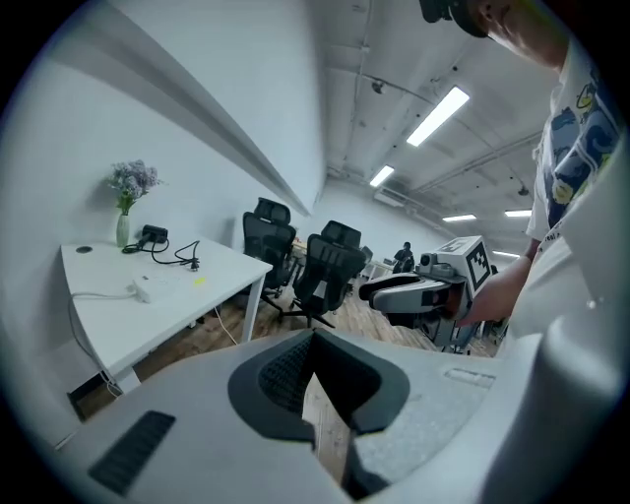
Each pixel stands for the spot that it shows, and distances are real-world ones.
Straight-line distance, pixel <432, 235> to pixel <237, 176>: 251.0 inches.
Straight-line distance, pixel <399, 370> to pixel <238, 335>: 57.7 inches.
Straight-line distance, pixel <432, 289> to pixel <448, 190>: 209.5 inches.
